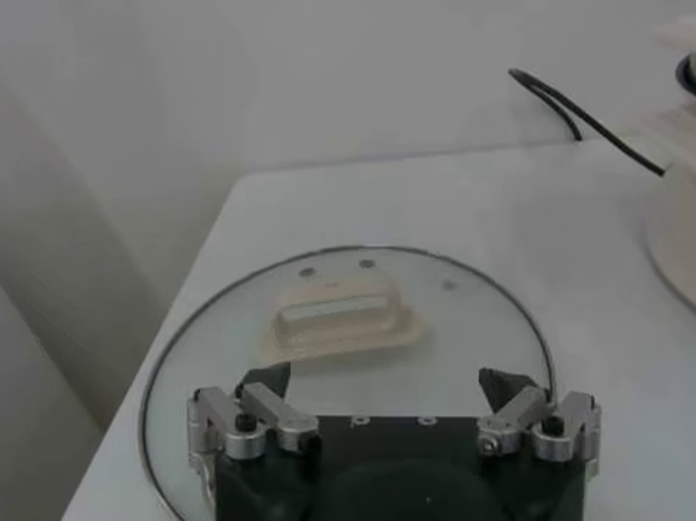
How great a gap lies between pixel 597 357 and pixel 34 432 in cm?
66.7

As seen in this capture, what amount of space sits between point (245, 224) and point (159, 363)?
0.204 metres

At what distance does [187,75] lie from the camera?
22.41 inches

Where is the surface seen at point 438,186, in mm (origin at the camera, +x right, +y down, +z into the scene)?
(106, -87, 541)

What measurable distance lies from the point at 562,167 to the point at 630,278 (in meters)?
0.214

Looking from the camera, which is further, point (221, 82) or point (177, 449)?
point (221, 82)

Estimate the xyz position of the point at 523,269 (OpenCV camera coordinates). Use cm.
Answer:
(15.2, 0.8, 39.8)

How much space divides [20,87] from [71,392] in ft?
1.396

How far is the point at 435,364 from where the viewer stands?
1.052 ft

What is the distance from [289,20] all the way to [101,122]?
278 mm

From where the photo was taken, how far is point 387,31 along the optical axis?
536 millimetres

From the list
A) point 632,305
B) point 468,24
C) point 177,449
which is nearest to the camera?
point 177,449

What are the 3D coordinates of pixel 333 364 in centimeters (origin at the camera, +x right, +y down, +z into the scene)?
(-1.0, 7.3, 32.8)

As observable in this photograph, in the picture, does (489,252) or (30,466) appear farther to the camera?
(30,466)

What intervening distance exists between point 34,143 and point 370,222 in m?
0.472

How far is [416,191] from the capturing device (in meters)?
0.537

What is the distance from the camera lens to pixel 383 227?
1.575 ft

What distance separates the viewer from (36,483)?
60.1 cm

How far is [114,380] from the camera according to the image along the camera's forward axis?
89.1 centimetres

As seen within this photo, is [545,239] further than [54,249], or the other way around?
[54,249]

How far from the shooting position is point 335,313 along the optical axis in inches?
12.02

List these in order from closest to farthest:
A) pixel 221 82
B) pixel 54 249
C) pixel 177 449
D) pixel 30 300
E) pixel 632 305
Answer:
pixel 177 449 → pixel 632 305 → pixel 221 82 → pixel 54 249 → pixel 30 300

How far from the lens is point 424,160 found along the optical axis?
0.606 meters
